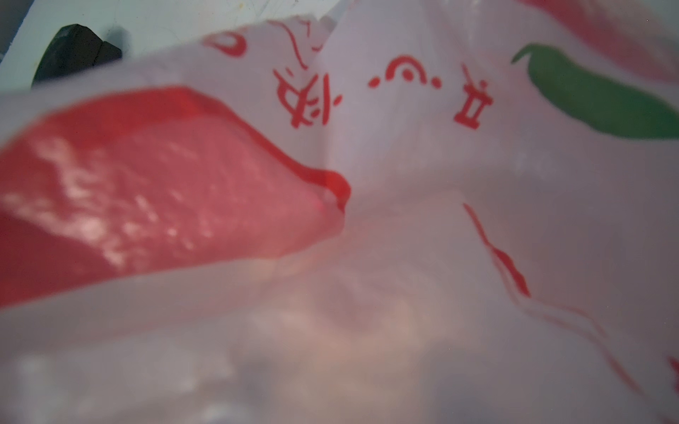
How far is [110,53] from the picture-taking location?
0.214 meters

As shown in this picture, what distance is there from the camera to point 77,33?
0.190 meters

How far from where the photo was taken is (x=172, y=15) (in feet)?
0.714

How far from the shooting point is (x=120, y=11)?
0.747 ft

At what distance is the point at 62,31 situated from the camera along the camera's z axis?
0.186m

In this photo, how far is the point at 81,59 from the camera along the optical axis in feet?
0.626
